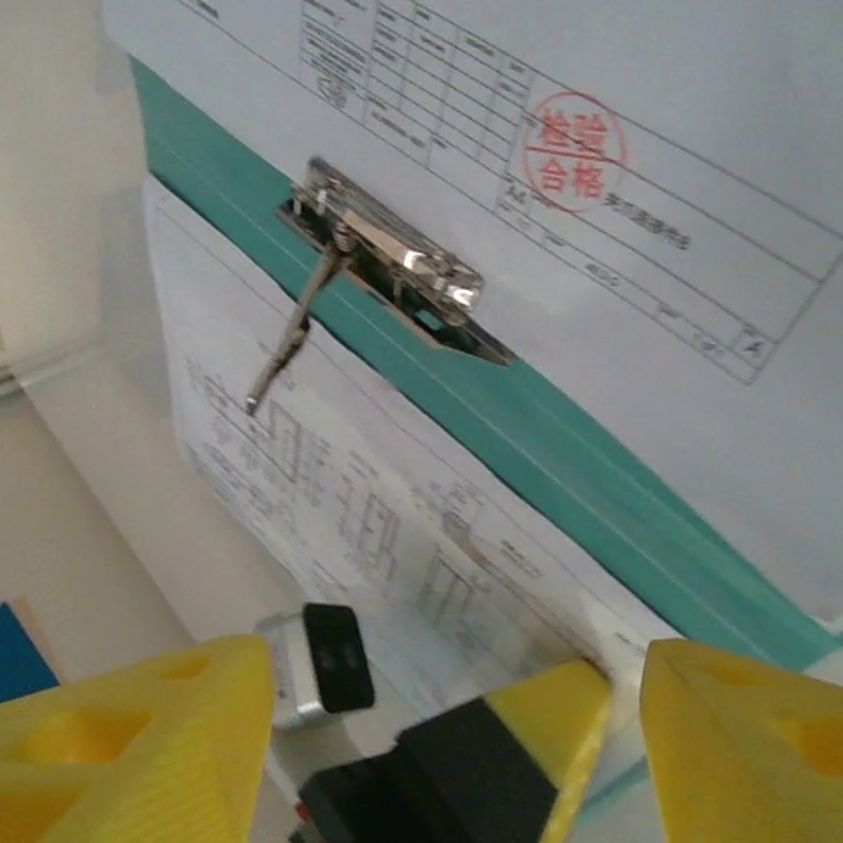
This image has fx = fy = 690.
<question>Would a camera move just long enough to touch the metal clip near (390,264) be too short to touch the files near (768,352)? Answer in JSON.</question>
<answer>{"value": "no"}</answer>
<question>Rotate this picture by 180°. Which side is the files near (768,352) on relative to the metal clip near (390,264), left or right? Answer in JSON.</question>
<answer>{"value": "left"}</answer>
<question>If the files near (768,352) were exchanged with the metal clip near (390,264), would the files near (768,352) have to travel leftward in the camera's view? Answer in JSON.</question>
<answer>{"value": "yes"}</answer>
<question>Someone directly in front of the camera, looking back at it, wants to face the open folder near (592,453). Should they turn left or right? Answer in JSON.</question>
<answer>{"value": "left"}</answer>
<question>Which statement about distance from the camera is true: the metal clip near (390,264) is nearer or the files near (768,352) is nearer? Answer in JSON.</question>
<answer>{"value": "the files is nearer"}</answer>
